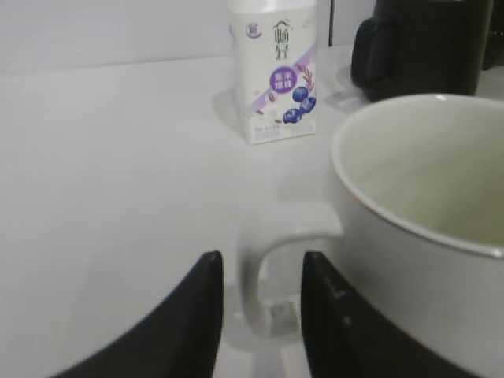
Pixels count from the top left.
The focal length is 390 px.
Operator: What's the offset between my fingertips and the cup near (412, 212), per axis of my own frame? I need it in m. Count right and down and forward as positive.
Robot: 0.065, -0.002, 0.051
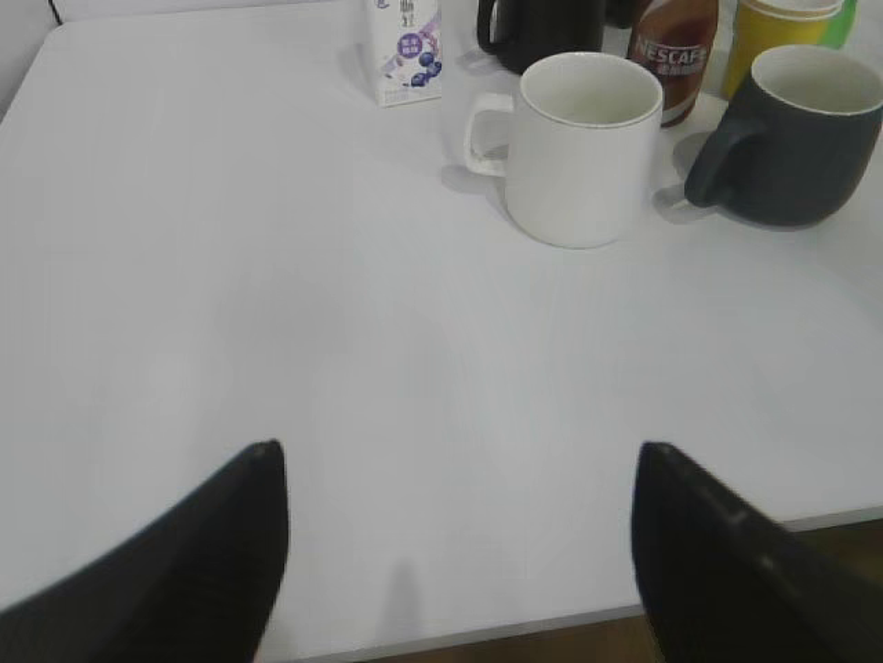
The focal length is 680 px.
Operator: What's the offset between my fingertips and the bottle near (672, 33), per axis of my own frame? I need it in m. Use signs: + is right and down and forward.
Robot: 0.150, -0.083, 0.397
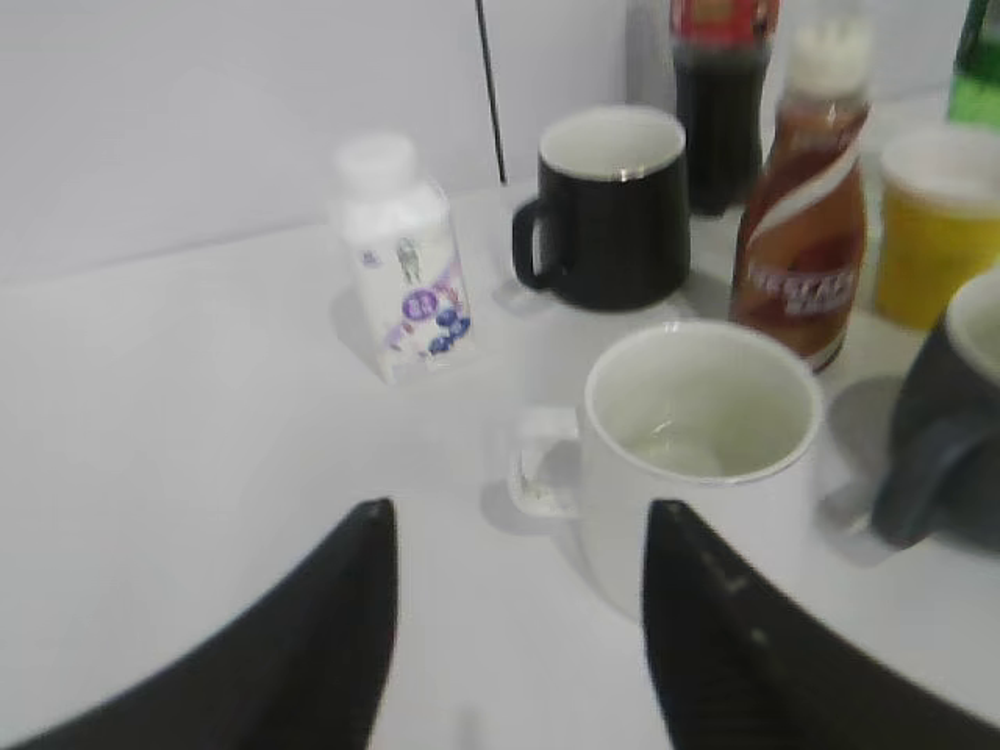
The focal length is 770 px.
Operator: What's the offset between my fingertips and the green soda bottle, per axis of my own frame? I need it in m. Use signs: + is right and down and forward.
Robot: 0.249, -0.070, 0.342
